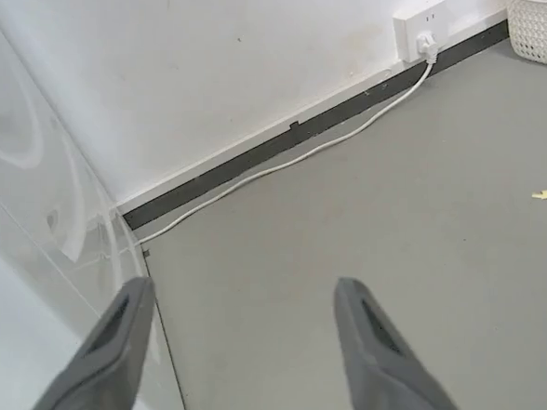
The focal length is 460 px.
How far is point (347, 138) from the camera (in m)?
0.922
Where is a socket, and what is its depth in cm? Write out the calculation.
Location: (421, 17)
Edge pixels: (395, 32), (448, 26)
Size in pixels = sqrt((448 - 395)**2 + (32 - 26)**2) = 53 px
Real size ~ 10.7 cm
Depth = focal length * real size / size in pixels = 460 * 10.7 / 53 = 92.9 cm
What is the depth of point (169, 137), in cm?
88.6
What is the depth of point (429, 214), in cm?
70.6
